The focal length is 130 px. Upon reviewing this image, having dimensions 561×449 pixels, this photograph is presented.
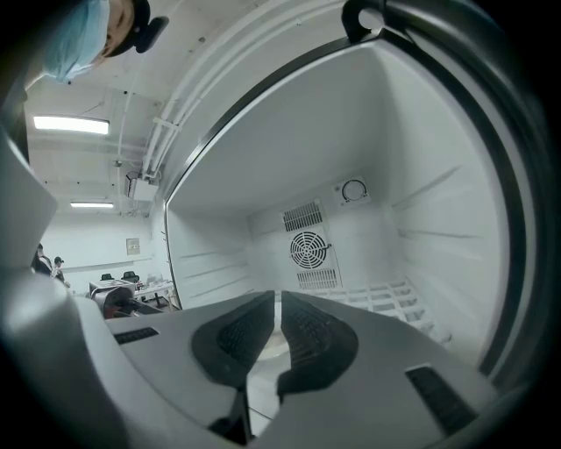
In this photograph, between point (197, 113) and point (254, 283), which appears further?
point (197, 113)

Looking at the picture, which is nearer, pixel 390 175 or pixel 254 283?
pixel 390 175

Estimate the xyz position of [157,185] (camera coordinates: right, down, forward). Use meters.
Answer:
(-2.668, -0.888, 2.277)

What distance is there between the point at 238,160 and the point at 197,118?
2.207m

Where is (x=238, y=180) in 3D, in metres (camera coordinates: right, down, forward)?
(-0.063, -0.073, 0.204)

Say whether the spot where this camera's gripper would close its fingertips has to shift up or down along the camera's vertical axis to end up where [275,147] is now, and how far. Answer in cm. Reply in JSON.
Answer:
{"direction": "up", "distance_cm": 14.8}

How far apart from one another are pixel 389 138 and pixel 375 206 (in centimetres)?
13.3

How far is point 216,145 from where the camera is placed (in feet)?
0.410

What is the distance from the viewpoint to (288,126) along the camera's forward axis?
120mm

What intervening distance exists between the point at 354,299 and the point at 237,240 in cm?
29.4

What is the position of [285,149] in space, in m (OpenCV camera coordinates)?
(0.010, -0.097, 0.155)

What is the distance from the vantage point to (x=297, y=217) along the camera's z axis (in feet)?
0.970

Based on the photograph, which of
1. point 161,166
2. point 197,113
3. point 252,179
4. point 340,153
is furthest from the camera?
point 161,166

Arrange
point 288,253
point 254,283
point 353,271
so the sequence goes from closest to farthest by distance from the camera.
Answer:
point 353,271 < point 288,253 < point 254,283

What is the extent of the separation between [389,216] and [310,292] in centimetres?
22.2

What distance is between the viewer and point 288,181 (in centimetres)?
24.4

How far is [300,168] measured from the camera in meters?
0.205

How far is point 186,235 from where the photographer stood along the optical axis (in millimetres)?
239

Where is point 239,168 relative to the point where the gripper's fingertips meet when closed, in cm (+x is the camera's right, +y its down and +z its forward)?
(-4.7, -13.3, 6.9)

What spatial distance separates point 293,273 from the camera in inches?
11.86

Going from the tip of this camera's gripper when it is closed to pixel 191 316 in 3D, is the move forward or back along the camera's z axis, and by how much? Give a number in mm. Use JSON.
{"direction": "back", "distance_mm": 51}

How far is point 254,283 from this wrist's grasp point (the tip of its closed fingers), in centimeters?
27.2

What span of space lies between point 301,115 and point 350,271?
0.870 ft

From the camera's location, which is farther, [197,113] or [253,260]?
[197,113]

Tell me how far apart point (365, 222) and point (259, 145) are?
8.65 inches

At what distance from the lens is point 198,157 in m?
0.140

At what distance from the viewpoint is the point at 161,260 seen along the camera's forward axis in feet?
8.627
